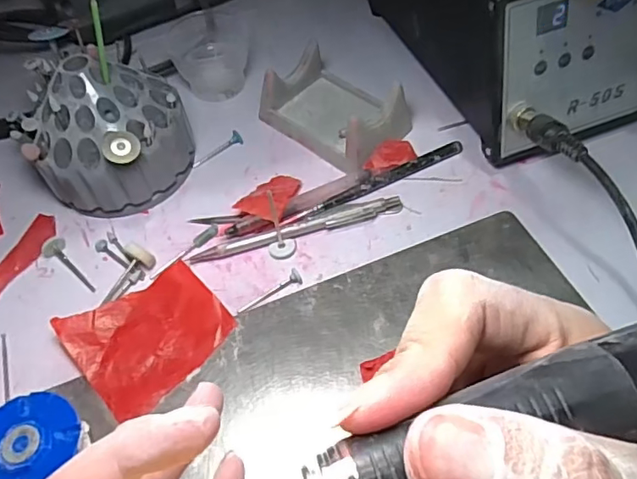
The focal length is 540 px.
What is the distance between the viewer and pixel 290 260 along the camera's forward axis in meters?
0.341

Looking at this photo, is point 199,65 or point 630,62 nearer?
point 630,62

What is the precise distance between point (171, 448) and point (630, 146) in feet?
1.184

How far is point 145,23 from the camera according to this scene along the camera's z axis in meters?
0.492

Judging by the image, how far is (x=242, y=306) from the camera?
1.055 ft

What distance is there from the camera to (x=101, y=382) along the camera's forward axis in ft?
0.973

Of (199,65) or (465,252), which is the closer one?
(465,252)

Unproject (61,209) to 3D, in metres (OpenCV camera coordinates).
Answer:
(-0.180, -0.021, 0.378)

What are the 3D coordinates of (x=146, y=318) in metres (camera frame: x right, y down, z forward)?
(-0.102, 0.046, 0.318)

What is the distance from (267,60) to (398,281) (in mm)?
243

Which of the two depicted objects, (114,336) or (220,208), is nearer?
(114,336)

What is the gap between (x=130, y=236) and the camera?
359 millimetres

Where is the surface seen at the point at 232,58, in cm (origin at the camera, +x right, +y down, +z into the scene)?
(-7.0, -14.7, 43.7)

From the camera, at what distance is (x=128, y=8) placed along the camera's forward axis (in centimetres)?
47.9

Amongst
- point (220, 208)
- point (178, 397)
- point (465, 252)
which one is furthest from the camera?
point (220, 208)

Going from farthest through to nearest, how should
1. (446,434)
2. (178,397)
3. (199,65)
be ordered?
(199,65), (178,397), (446,434)

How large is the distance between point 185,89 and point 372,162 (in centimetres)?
17.2

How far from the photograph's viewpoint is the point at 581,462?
9.8cm

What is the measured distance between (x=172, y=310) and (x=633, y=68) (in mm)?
333

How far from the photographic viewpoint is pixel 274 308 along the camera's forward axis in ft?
1.053

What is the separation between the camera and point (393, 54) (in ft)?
1.496

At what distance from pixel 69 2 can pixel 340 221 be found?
1.034 feet

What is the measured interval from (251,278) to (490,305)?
21.9 cm
